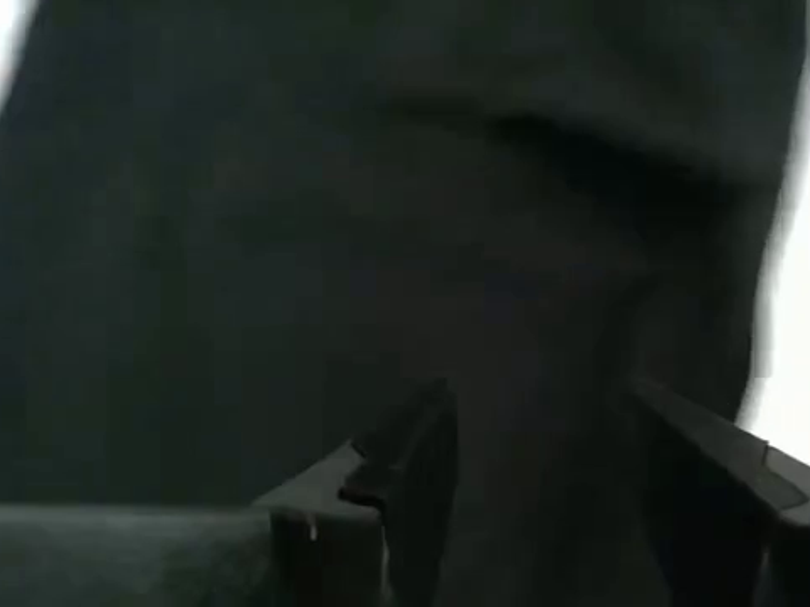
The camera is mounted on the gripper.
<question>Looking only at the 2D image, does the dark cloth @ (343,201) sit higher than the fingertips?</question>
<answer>Yes</answer>
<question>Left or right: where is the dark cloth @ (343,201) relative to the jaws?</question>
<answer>Left</answer>
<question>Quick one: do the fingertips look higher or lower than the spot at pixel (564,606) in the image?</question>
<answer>Higher</answer>
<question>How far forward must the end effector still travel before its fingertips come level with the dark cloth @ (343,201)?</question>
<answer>80 mm</answer>
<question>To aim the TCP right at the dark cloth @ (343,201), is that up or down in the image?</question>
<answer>Up</answer>
